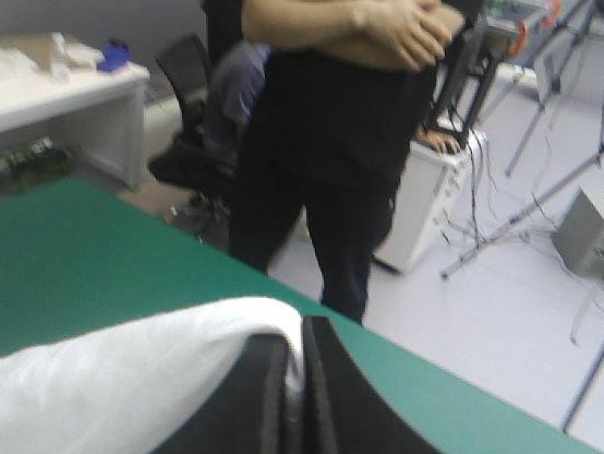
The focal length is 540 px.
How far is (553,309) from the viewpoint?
2262 millimetres

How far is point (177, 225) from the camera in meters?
2.327

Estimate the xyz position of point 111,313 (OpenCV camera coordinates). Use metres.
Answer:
(-0.285, 0.130, 0.807)

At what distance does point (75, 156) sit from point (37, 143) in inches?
7.83

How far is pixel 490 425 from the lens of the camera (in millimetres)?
774

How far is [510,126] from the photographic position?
402.4 centimetres

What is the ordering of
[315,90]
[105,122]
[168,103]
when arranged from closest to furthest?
1. [315,90]
2. [105,122]
3. [168,103]

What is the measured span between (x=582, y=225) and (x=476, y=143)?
710 mm

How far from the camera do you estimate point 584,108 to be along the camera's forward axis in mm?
4666

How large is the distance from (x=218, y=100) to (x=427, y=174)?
831 millimetres

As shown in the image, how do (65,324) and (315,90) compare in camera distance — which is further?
(315,90)

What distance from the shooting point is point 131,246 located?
950 mm

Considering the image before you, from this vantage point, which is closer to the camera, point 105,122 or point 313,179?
point 313,179

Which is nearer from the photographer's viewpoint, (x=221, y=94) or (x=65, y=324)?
(x=65, y=324)

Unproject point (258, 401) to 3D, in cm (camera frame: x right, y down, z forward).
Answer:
(-0.7, 2.7, 8.4)

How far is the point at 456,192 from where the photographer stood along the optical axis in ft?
7.422

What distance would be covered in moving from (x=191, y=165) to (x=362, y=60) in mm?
1160

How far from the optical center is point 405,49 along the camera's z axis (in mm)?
920

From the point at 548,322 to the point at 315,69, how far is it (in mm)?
1617

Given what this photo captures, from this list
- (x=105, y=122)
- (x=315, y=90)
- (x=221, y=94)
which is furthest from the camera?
(x=105, y=122)

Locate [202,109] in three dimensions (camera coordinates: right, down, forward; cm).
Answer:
(-39.3, -46.2, 210.2)

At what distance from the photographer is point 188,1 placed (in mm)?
2931

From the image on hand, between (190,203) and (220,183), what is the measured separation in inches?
19.51
